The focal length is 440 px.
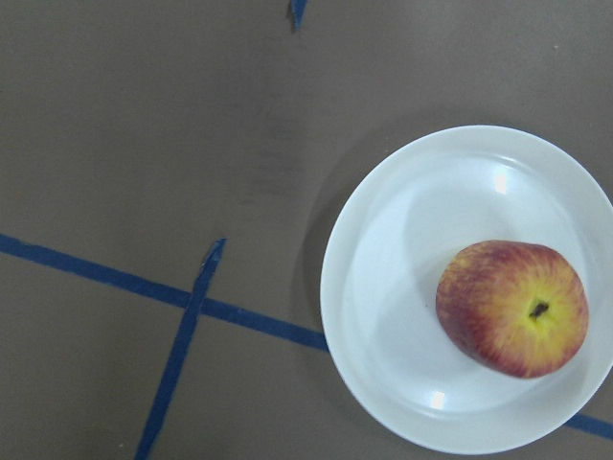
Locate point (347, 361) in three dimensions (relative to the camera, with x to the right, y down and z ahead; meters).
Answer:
(0.023, 0.075, 0.256)

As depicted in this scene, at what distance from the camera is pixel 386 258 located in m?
0.261

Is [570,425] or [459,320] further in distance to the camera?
[570,425]

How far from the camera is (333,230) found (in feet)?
0.838

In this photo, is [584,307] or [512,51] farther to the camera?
[512,51]

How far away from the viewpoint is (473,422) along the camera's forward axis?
0.264 m

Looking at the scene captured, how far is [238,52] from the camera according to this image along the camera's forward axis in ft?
0.841

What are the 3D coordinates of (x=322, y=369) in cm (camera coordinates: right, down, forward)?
(0.9, 8.1, 26.3)

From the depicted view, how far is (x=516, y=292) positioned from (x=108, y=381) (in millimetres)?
229

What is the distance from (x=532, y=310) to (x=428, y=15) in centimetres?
17.9

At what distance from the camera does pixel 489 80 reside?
0.268 metres

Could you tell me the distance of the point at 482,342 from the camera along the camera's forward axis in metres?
0.242

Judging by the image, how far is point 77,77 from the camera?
0.248 meters

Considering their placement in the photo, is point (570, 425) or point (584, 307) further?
point (570, 425)

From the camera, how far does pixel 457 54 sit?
0.874 feet

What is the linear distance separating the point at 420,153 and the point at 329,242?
0.072m

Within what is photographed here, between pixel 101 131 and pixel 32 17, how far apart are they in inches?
2.90

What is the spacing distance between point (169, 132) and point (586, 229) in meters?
0.254

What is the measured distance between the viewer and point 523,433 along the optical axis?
262 millimetres

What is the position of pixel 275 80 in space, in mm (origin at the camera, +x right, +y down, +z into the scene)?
(-18, -88, 258)

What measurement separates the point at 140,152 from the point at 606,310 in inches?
11.48
